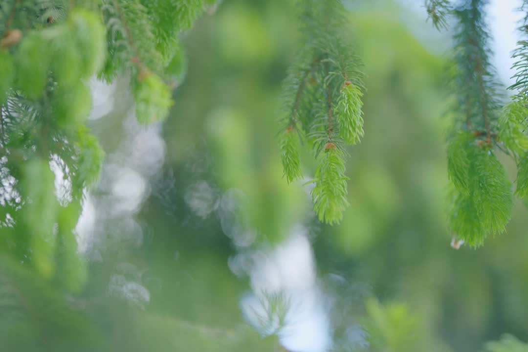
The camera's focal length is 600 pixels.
Side to side, the width of the bright green new growth at (x=477, y=191) is about 40 mm.
The length of the bright green new growth at (x=477, y=191) is about 70 mm.
